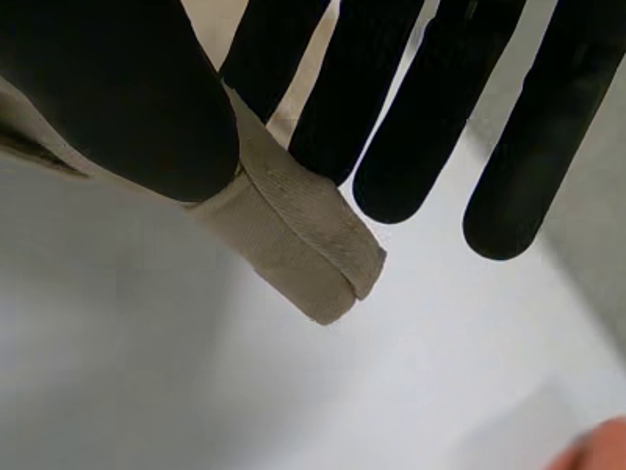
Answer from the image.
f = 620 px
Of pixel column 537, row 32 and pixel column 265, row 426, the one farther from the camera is pixel column 537, row 32.
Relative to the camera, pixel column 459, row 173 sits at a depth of 595 mm.
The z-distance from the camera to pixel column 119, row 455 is 209 mm.
